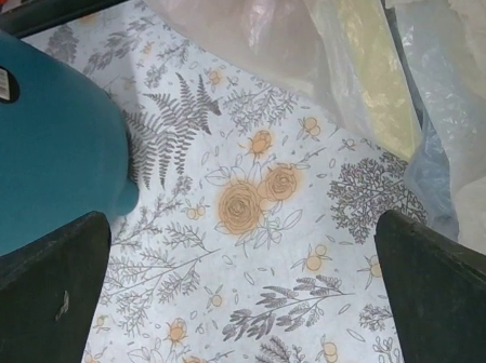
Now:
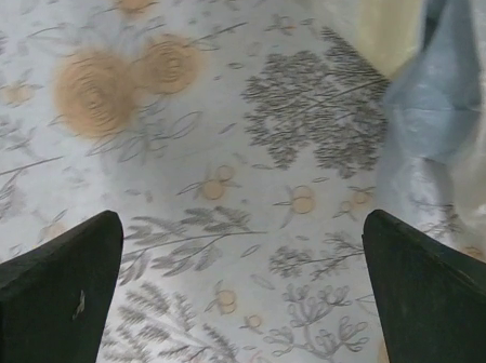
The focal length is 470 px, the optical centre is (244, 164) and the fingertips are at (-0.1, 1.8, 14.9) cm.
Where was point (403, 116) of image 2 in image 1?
[419, 185]
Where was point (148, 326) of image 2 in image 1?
out of view
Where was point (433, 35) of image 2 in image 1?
[423, 126]
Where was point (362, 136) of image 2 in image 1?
[415, 212]
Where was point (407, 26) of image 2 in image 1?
[408, 125]
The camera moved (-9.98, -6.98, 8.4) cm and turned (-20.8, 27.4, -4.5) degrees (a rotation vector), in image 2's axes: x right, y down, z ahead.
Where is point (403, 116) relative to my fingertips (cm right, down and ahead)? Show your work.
In image 1: (419, 185)
Lens distortion: small
With the camera's turn undone = (419, 185) rotated by (20.8, -27.4, 4.5) degrees = (192, 15)
Disparity in x = 192 − 403 = -211 px
Pixels from centre = 192 − 244 = -52 px
Depth = (focal length × move right − pixels from centre × move ahead) ÷ disparity = (470 × (-9.98) − (-52) × 8.4) ÷ (-211) = (-4690.6 − (-436.8)) ÷ (-211) = -4253.8 ÷ (-211) = 20.2 cm
Right of the camera = (x − centre x) × depth ÷ focal length = (403 − 244) × 20.2 ÷ 470 = 6.8 cm
Down from the camera = (y − centre y) × depth ÷ focal length = (116 − 164) × 20.2 ÷ 470 = -2.1 cm
From the fingertips = (right, down, depth) − fingertips = (6.8, -2.1, 20.2) − (-0.1, 1.8, 14.9) = (6.9, -3.9, 5.3) cm
Would the fingertips close on that exact spot? no
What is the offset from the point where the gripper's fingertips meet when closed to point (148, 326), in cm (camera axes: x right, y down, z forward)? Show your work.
In image 1: out of view, so can't triangulate
Depth by eye ≈ 25.8 cm
Right of the camera = (x − centre x) × depth ÷ focal length = (148 − 244) × 25.8 ÷ 470 = -5.3 cm
Down from the camera = (y − centre y) × depth ÷ focal length = (326 − 164) × 25.8 ÷ 470 = 8.9 cm
From the fingertips = (right, down, depth) − fingertips = (-5.3, 8.9, 25.8) − (-0.1, 1.8, 14.9) = (-5.2, 7.1, 10.9) cm
Would the fingertips close on that exact spot? no
